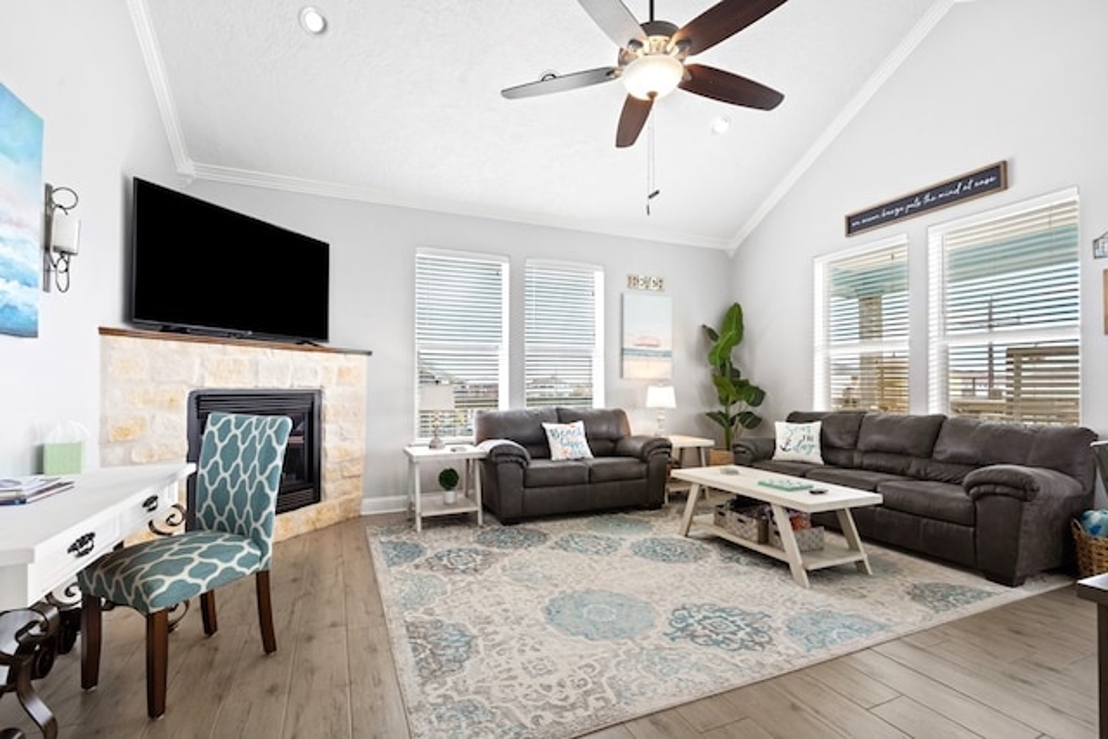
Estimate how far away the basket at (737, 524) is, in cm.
352.9
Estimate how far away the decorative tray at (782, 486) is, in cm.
339.5
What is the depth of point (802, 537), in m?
3.268
